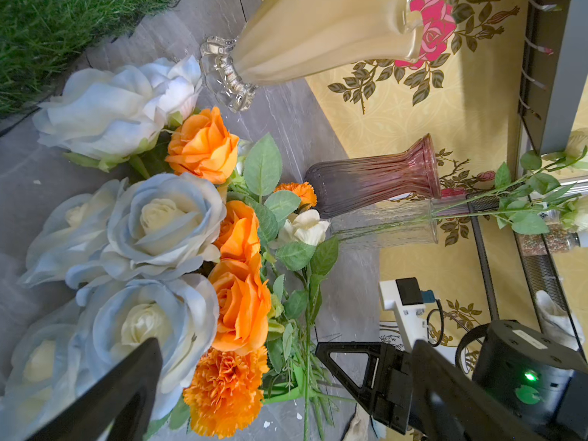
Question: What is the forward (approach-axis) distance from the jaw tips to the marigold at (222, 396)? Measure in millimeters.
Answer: Still 53 mm.

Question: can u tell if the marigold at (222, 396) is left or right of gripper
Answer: Looks like left.

